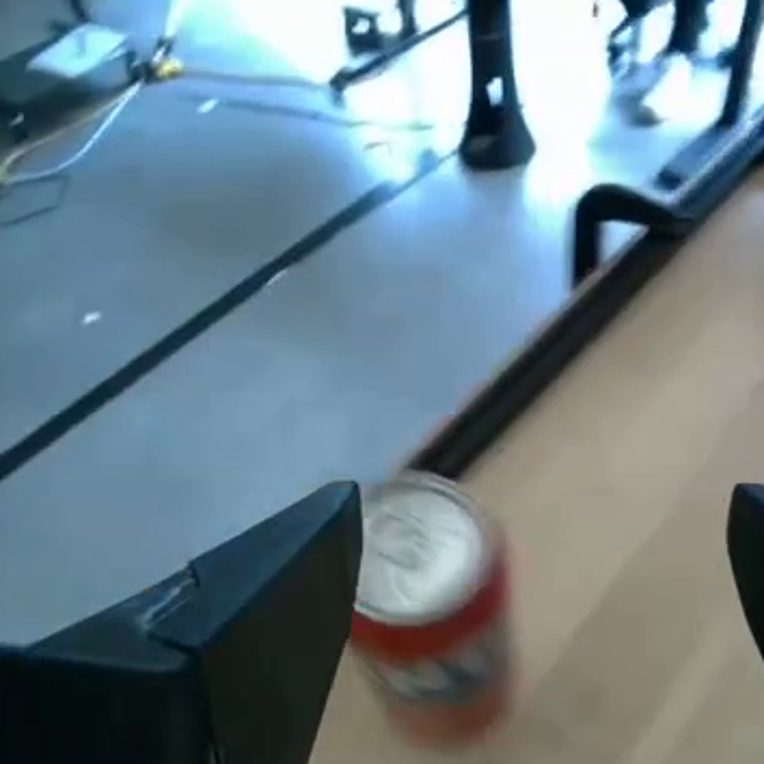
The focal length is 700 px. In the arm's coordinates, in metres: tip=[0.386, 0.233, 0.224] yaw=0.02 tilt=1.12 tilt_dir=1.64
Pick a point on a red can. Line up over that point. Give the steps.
Red can: at (424, 588)
Going straight down, the gripper lands: below the picture
Offset right in the picture ≈ -0.031 m
Offset up in the picture ≈ 0.042 m
Picture right, in the arm's axes = (cos(yaw), sin(yaw)) = (cos(0.02), sin(0.02)) = (1.000, 0.020)
Picture up, in the arm's axes = (-sin(yaw), cos(yaw)) = (-0.020, 1.000)
Move = offset right * picture right + offset up * picture up = -0.031 * (1.000, 0.020) + 0.042 * (-0.020, 1.000) = (-0.032, 0.041) m
Target = tip + move = (0.386, 0.233) + (-0.032, 0.041) = (0.354, 0.274) m
Length of the move = sqrt((-0.032)^2 + 0.041^2) = 0.052 m
Lined up before the move (within 0.02 m)? 0.052 >= 0.02, so no
